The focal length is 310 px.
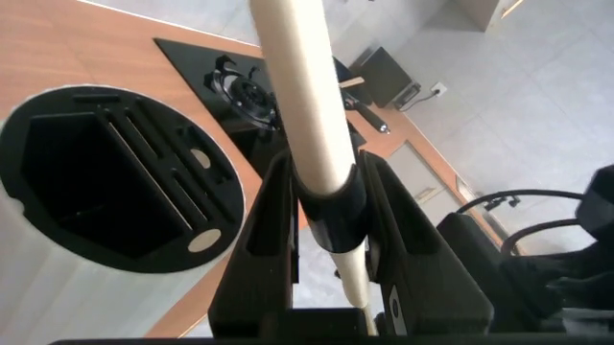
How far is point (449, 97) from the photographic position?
2186mm

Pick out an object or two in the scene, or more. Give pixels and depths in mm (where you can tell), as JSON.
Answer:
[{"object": "pale tiled floor", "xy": [547, 105], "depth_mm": 1954}, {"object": "dark chair", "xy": [480, 240]}]

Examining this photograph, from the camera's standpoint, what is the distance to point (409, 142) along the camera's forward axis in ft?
6.322

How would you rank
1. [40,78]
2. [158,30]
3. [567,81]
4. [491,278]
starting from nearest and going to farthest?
[491,278] < [40,78] < [158,30] < [567,81]

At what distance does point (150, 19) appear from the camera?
65.7 centimetres

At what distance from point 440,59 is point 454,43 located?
5.10 inches

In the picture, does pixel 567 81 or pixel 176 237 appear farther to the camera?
pixel 567 81

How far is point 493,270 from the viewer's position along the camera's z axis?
0.543ft

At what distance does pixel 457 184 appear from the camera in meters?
2.051

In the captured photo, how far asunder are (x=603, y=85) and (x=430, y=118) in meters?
0.976

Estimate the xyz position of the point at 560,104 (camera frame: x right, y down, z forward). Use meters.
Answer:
(1.590, -0.446, 1.925)

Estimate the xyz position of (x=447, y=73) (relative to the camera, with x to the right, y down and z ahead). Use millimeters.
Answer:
(984, -721, 2168)

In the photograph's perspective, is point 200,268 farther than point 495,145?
No

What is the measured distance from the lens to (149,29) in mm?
631

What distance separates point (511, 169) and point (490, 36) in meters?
0.891

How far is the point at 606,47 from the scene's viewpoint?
5.883 feet

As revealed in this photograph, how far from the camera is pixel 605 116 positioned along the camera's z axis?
1843 mm

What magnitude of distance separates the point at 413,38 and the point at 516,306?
2414 mm
